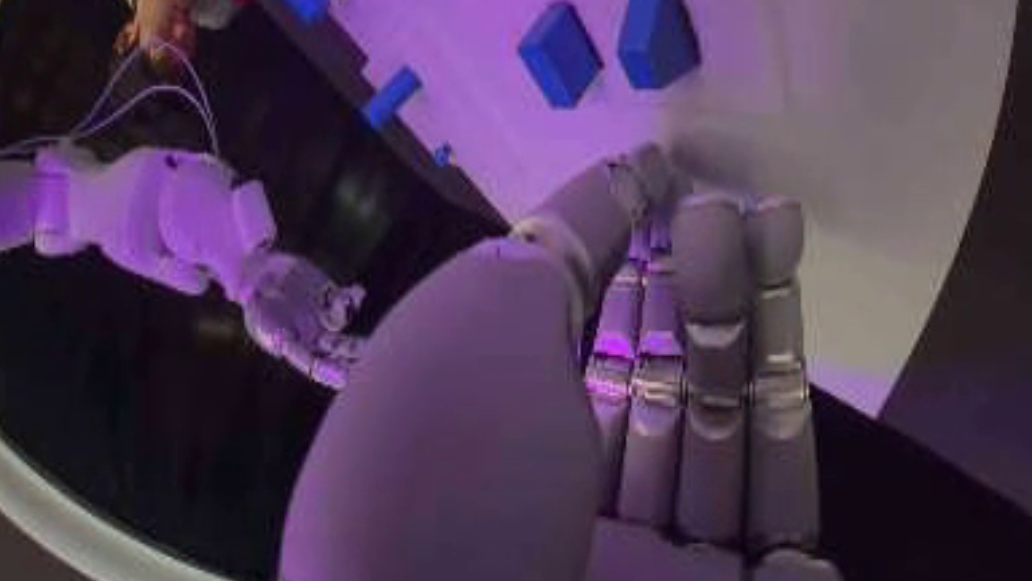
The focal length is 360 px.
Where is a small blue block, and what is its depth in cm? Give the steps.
Location: (557, 52)
Opposite edges: (540, 20), (581, 89)
Apparent size = √((581 − 540)² + (89 − 20)²) = 80 px
Real size ≈ 2.0 cm
Distance = focal length × real size / apparent size = 360 × 2.0 / 80 = 9.0 cm
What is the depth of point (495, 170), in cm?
28.2
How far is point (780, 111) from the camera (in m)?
0.074
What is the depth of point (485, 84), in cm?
17.3
